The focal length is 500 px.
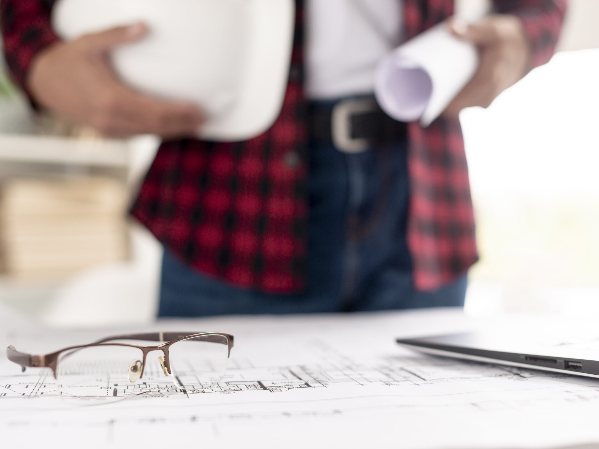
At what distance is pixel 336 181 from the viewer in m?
0.68

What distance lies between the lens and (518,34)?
1.82ft

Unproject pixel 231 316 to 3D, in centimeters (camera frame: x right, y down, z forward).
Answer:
(-10, 13, 72)

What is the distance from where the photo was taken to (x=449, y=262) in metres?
0.74

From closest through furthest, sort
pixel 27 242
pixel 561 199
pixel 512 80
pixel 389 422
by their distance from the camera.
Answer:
pixel 389 422 → pixel 512 80 → pixel 561 199 → pixel 27 242

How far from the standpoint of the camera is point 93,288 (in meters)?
1.32

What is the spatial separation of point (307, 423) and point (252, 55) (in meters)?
0.44

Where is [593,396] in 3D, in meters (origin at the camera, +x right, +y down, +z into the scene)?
(0.15, 0.09, 0.26)

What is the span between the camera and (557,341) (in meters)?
0.34

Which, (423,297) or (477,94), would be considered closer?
(477,94)

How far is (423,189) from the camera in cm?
69

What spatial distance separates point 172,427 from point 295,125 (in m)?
0.48

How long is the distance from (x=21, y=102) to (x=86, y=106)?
4.30 ft

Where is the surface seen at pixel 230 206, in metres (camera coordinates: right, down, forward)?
(-0.09, -0.02, 0.69)

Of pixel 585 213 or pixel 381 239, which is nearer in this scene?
pixel 381 239

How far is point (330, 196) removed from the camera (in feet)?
2.25

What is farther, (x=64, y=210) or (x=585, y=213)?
(x=64, y=210)

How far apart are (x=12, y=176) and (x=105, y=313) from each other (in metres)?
0.80

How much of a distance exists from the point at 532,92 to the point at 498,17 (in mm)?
98

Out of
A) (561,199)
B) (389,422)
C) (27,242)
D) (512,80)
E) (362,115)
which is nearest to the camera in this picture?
(389,422)

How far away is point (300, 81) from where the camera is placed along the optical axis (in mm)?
631

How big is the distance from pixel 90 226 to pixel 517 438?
63.4 inches

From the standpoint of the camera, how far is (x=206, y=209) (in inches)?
27.3
